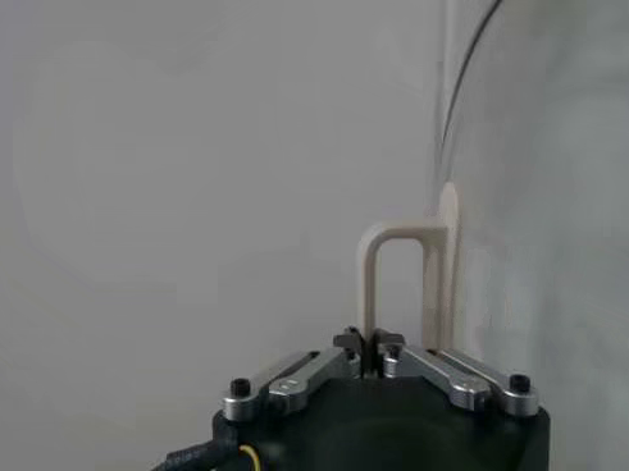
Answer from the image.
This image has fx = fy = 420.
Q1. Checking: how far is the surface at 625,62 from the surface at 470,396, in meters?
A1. 0.149 meters

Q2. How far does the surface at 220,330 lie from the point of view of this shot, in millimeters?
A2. 667 millimeters

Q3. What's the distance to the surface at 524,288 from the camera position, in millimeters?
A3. 269 millimeters

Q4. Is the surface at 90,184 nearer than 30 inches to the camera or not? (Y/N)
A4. Y

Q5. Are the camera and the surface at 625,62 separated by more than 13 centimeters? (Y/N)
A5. Y

